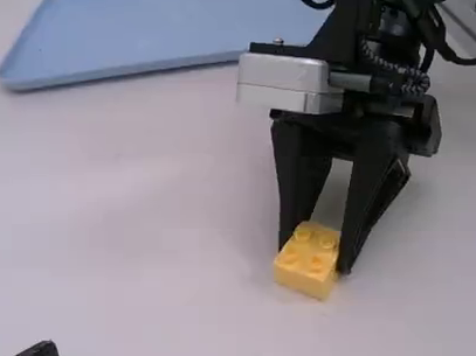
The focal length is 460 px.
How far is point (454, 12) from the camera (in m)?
0.490
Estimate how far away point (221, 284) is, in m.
0.276
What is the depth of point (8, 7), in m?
0.638
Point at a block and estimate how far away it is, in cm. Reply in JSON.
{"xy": [309, 260], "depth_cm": 26.0}
